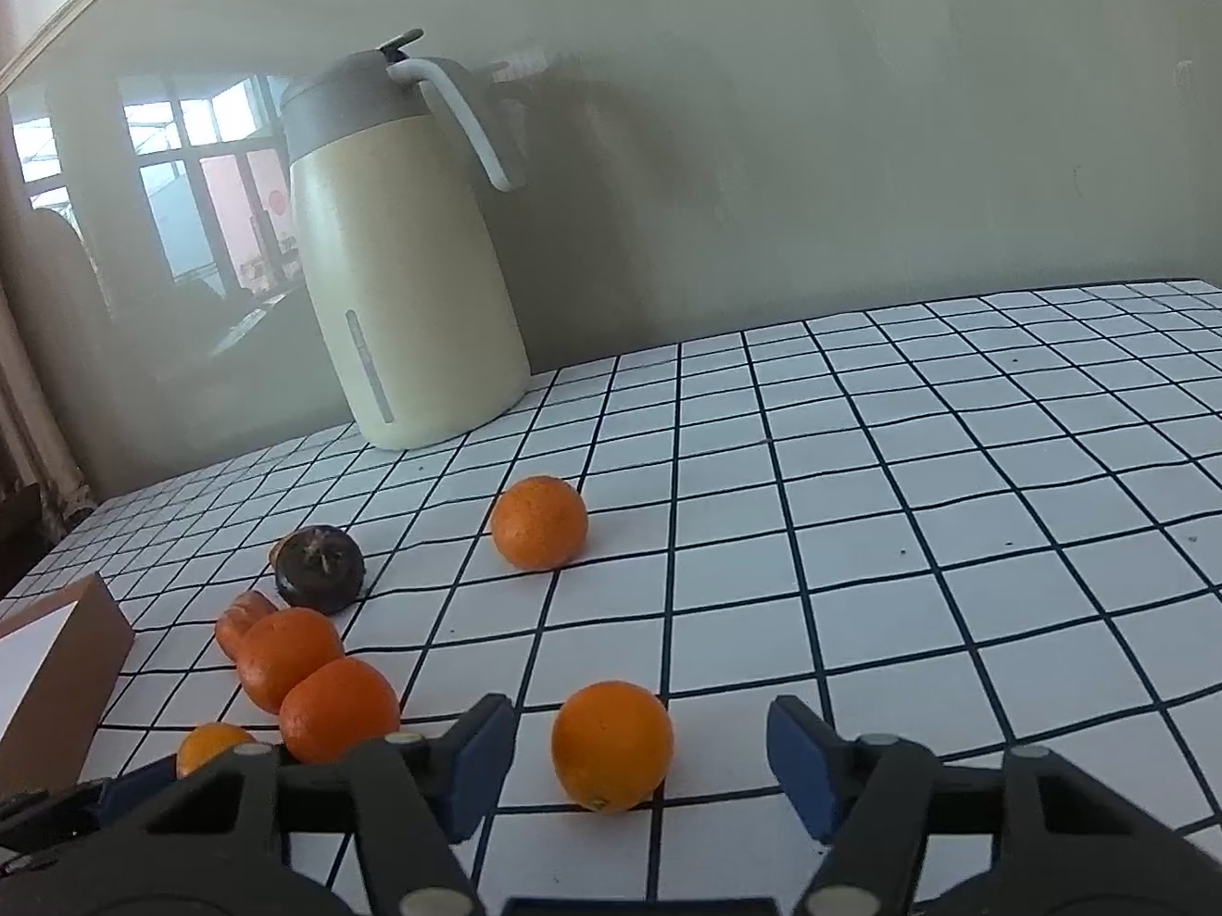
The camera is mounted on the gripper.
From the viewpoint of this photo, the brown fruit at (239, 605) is 265 millimeters away.
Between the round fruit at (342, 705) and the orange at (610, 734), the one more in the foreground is the orange.
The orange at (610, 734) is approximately 30 millimeters in width.
